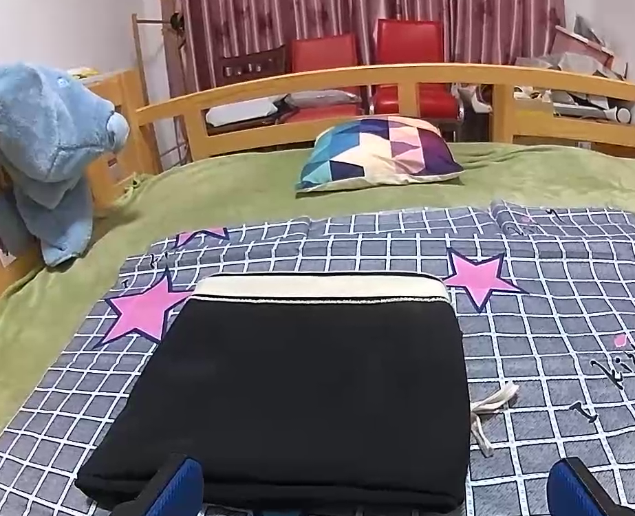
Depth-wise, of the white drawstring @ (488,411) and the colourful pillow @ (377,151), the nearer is the white drawstring.
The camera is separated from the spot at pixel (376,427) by 299 millimetres.
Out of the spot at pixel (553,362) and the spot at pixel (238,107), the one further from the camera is the spot at pixel (238,107).
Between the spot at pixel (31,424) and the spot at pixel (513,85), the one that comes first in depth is the spot at pixel (31,424).
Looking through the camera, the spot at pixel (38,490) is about 320 millimetres away.
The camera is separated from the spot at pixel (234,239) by 756 millimetres.
